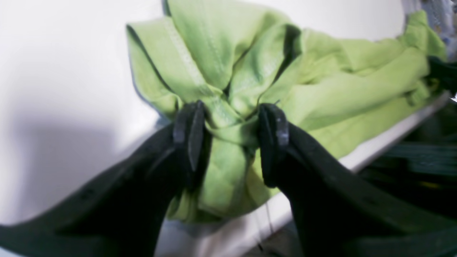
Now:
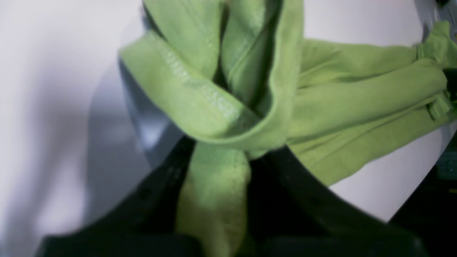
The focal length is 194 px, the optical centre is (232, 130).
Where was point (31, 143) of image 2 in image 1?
out of view
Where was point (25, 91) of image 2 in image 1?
out of view
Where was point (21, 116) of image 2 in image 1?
out of view
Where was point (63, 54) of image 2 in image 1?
out of view
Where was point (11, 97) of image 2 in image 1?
out of view
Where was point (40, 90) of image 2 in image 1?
out of view
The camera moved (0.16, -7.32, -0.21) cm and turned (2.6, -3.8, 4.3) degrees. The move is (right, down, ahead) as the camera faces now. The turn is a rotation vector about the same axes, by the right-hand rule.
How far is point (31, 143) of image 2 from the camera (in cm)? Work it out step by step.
Match in image 1: out of view, so can't triangulate
Depth: about 9.0 cm
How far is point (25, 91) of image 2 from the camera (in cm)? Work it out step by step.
Match in image 1: out of view, so can't triangulate
Depth: about 9.0 cm
